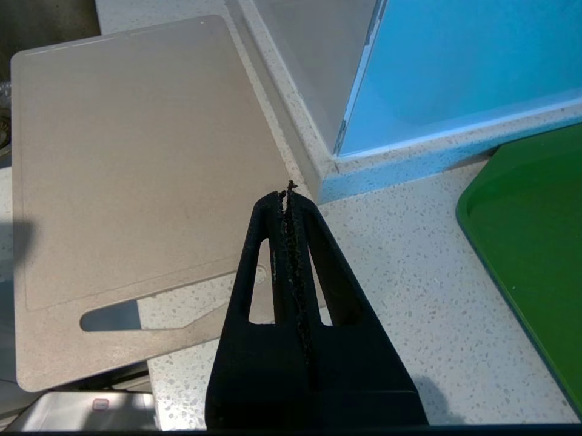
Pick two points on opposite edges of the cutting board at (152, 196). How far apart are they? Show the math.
Real size ≈ 24.4 cm
Edge pixels: (18, 223), (286, 171)
Apparent size = sqrt((286 - 18)^2 + (223 - 171)^2) = 273 px
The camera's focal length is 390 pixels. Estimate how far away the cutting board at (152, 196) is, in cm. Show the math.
Depth = focal length * real size / apparent size = 390 * 24.4 / 273 = 34.9 cm
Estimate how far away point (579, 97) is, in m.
0.357
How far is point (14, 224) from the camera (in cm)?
34.0
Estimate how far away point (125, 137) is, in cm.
38.5
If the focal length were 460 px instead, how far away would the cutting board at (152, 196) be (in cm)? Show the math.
Depth = focal length * real size / apparent size = 460 * 24.4 / 273 = 41.1 cm
